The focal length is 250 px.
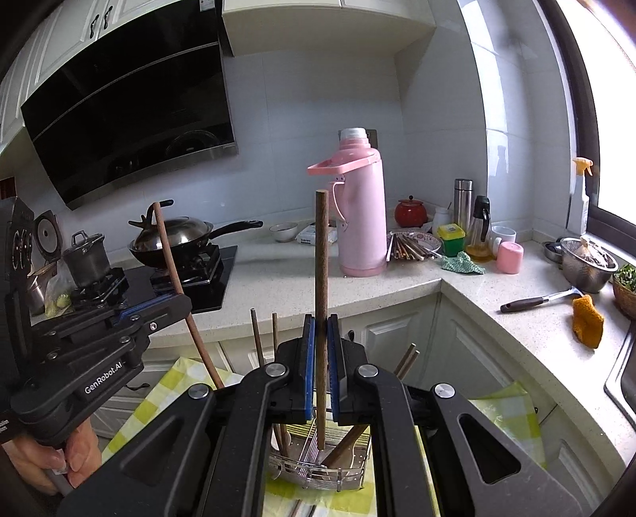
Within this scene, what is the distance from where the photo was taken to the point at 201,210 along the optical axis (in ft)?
3.137

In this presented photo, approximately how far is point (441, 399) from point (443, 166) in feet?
3.048

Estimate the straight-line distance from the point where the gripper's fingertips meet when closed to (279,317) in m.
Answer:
0.405

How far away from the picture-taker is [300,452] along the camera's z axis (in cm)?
28.4

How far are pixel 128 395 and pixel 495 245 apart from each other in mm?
1262

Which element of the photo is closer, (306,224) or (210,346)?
(210,346)

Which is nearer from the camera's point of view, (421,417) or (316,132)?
(421,417)

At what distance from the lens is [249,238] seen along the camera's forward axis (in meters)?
1.037

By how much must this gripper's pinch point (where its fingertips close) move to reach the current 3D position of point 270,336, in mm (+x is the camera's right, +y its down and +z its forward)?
(-120, 140, 432)

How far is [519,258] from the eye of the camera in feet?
1.671

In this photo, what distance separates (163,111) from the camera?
0.608 metres

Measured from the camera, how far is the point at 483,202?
55.8 centimetres

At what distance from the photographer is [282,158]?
3.100 ft

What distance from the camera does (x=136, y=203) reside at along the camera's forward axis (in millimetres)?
862

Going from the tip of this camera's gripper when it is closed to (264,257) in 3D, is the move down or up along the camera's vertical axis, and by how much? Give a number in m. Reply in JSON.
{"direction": "up", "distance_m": 0.053}

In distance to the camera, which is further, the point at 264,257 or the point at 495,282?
the point at 264,257

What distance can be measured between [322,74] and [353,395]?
1.131 m

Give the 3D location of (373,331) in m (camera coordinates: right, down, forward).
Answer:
(0.143, 0.185, 0.630)

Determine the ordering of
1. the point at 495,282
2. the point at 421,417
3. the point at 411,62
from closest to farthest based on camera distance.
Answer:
1. the point at 421,417
2. the point at 495,282
3. the point at 411,62

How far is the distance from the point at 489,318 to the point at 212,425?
52.3 cm

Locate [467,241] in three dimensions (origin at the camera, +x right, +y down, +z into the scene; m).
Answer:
(0.442, -0.064, 0.639)

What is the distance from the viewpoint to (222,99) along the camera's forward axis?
0.637 m

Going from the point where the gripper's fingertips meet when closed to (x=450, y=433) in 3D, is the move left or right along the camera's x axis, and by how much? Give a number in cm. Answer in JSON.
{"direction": "right", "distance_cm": 3.5}

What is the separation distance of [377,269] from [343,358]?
22.23 inches

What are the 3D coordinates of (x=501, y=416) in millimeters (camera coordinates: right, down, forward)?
(330, 280, 285)

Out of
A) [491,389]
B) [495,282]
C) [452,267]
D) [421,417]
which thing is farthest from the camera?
[452,267]

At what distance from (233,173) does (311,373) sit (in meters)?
1.003
